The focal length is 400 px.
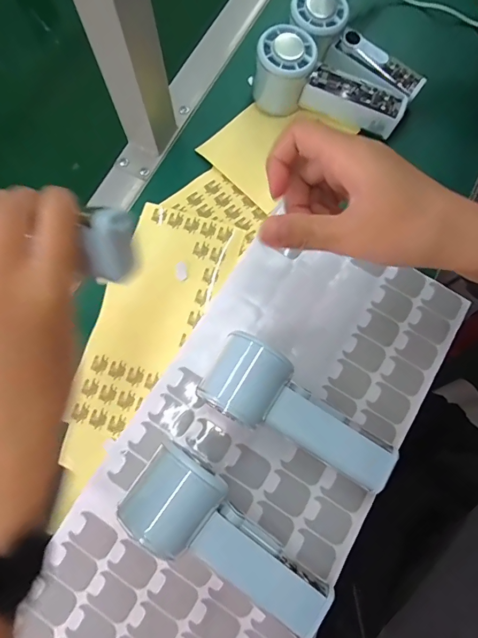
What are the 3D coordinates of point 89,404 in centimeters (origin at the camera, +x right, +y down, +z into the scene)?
(-13.2, 7.5, 34.8)

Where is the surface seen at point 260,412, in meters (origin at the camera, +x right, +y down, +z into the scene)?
(0.015, 0.067, 0.285)

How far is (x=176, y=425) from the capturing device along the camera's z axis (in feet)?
1.062

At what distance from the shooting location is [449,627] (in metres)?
0.222

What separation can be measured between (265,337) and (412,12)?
42.3 centimetres

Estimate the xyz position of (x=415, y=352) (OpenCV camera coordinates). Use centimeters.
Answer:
(15.4, 2.9, 34.5)

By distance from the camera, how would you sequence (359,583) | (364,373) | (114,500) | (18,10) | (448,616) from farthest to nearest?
(18,10)
(359,583)
(364,373)
(114,500)
(448,616)

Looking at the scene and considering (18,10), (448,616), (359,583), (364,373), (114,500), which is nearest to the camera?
(448,616)

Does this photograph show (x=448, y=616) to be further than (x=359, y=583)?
No

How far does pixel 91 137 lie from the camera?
27.16 inches

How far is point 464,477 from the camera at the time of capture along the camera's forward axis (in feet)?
1.352

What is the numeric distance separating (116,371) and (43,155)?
505mm

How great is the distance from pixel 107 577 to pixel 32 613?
0.196ft

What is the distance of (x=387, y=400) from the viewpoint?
0.334 metres

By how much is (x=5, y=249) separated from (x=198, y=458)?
0.210 meters

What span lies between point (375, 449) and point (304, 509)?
0.074 m

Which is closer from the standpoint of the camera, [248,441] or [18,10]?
[248,441]

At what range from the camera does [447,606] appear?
23.1 cm

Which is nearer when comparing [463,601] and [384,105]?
[463,601]

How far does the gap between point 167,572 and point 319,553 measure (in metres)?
0.116

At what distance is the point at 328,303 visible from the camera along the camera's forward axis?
1.162ft

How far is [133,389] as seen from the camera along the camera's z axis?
1.157 feet

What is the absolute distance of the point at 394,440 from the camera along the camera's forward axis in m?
0.328
